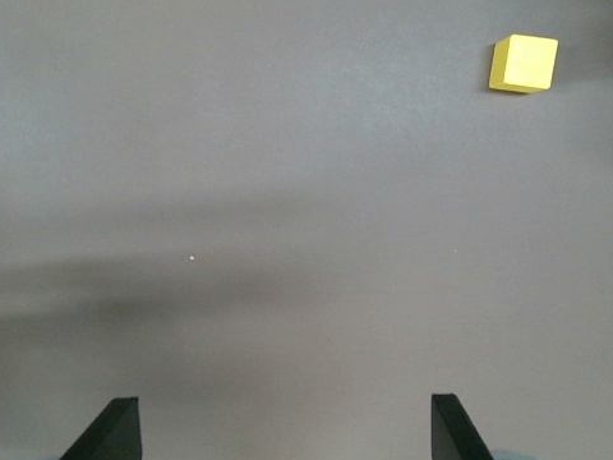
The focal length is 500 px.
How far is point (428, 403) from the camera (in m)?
0.624
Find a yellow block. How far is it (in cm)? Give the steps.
Position in the image: (522, 63)
Edge pixels: (492, 59), (553, 68)
Size in pixels = √((553 − 492)² + (68 − 59)²) = 62 px
Physical size ≈ 6.2 cm
Depth = focal length × physical size ÷ size in pixels = 500 × 6.2 ÷ 62 = 50.0 cm
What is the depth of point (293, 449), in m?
0.638
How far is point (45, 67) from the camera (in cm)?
55.6
